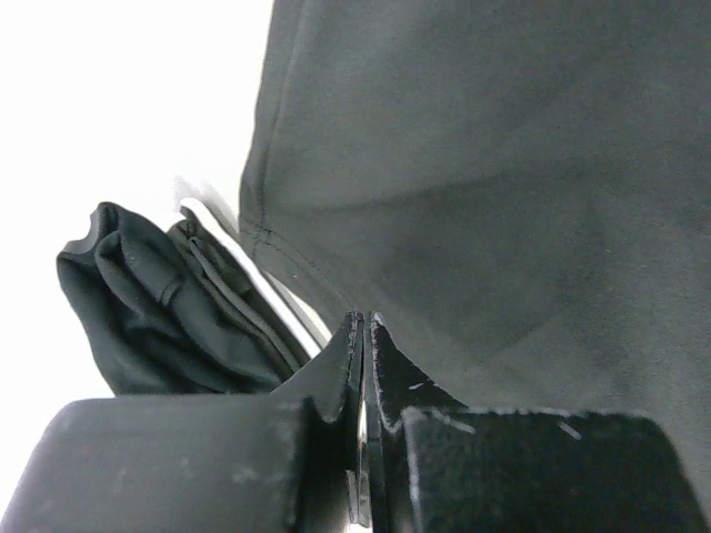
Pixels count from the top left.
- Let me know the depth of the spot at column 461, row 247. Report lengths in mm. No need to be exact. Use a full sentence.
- Along the camera's viewing axis, the spot at column 461, row 247 is 124 millimetres out.
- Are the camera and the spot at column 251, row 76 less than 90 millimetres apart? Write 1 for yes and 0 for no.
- 0
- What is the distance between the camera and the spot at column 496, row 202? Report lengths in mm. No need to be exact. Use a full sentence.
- Seen from the camera, the spot at column 496, row 202 lies at a depth of 108 millimetres.
